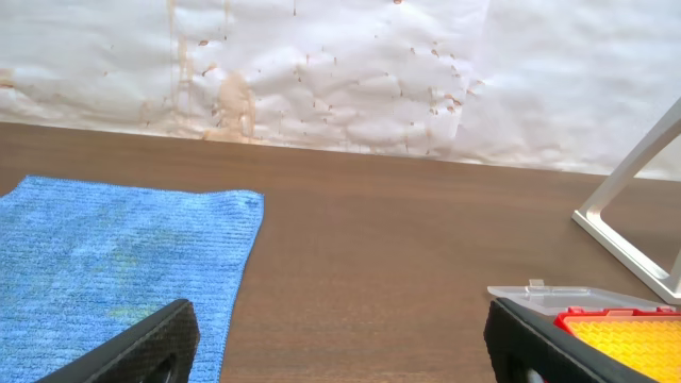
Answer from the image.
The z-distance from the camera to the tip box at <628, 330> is 26.7cm.
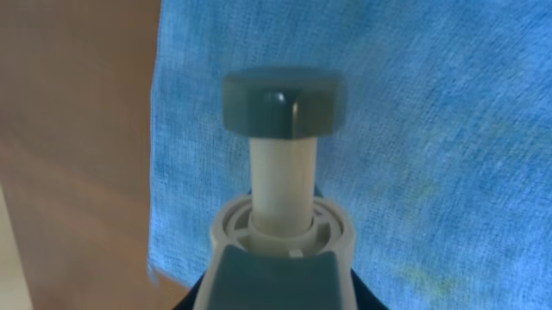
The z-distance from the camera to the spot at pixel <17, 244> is 32.9cm.
